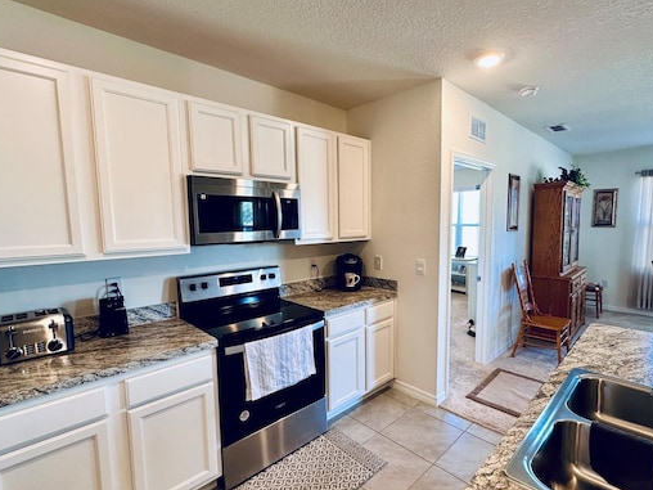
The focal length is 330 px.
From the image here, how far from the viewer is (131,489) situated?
5.42ft

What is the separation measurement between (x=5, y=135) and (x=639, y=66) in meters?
3.76

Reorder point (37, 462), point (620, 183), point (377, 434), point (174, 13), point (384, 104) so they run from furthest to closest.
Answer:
point (620, 183), point (384, 104), point (377, 434), point (174, 13), point (37, 462)

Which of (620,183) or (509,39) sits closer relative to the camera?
(509,39)

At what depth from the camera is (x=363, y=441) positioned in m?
2.32

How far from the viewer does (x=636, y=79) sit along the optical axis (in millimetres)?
2430

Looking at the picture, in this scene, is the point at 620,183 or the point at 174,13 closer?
the point at 174,13

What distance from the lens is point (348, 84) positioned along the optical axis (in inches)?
106

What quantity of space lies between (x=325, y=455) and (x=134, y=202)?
6.46ft

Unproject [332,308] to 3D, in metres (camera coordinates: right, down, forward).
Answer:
(0.05, 0.47, 2.45)

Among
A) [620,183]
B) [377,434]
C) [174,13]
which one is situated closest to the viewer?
[174,13]

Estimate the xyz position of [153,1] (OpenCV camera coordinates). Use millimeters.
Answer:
(-851, -1208, 1778)

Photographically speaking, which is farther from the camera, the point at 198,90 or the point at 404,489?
the point at 198,90

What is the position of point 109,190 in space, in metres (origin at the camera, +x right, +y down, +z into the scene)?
(-1.12, -0.28, 1.84)

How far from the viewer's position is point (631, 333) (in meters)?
1.74

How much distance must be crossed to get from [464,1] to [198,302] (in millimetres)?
2344

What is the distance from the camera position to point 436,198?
8.50 ft

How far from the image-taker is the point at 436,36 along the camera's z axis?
196cm

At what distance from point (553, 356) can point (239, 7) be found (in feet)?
14.0

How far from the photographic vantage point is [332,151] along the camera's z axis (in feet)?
9.16

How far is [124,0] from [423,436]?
3.17 m

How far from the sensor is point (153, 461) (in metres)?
1.71

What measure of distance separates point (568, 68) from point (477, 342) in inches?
103
